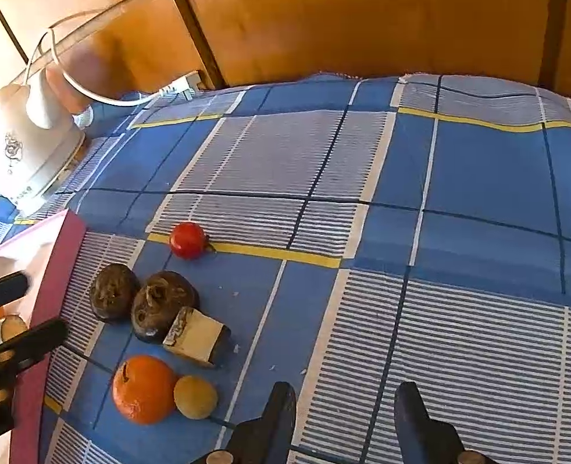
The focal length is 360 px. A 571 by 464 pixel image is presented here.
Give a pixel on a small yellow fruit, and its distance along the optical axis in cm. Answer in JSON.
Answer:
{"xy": [195, 398], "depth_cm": 16.8}

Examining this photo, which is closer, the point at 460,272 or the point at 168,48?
the point at 460,272

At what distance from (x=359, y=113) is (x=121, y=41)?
36.7 cm

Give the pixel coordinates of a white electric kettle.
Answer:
(24, 146)

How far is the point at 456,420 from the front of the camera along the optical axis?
0.450 feet

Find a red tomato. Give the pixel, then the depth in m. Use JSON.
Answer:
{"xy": [188, 239], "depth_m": 0.242}

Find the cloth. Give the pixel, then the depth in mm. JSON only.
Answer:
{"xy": [527, 297], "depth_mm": 160}

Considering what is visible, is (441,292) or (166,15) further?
(166,15)

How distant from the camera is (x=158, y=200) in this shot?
30.9 cm

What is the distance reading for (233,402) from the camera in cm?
17.8

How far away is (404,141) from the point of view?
261 millimetres

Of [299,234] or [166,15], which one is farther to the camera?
[166,15]

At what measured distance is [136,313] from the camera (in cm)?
21.2

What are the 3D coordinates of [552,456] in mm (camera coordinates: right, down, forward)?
(123, 101, 107)

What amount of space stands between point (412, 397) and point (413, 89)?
0.283m

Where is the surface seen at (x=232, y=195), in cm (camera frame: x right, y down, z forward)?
(-4.2, -3.0, 27.9)

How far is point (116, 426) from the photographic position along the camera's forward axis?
0.616 ft

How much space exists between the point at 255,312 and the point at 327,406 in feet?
0.237

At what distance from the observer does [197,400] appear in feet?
0.550

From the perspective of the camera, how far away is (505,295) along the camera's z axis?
0.166 meters

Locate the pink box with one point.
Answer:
[29, 414]

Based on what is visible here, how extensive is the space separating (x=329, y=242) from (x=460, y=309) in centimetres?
9.0
